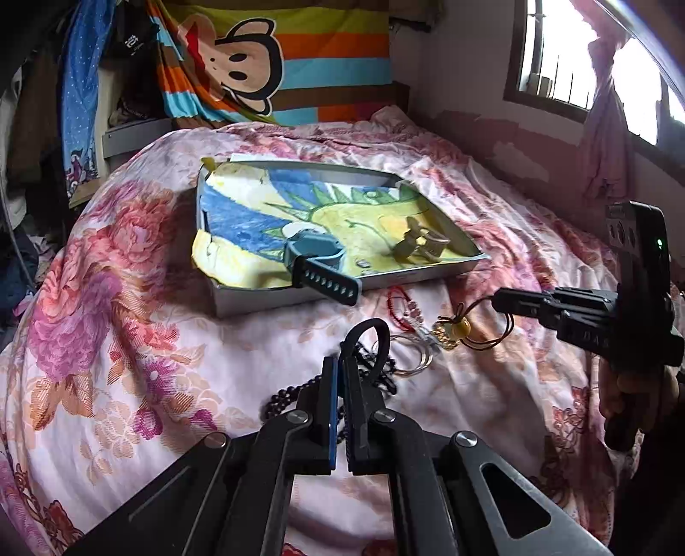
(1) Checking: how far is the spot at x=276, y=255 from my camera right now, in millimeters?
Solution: The camera is 259 mm from the spot at x=276, y=255.
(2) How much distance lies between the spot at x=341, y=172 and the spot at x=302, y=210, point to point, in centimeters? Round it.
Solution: They're about 14 cm apart.
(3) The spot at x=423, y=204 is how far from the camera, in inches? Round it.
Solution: Approximately 16 in.
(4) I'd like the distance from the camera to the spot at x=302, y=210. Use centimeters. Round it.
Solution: About 33 cm.
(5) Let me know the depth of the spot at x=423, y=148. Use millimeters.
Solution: Depth: 1170 mm.
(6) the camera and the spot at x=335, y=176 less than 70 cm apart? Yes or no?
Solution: Yes.
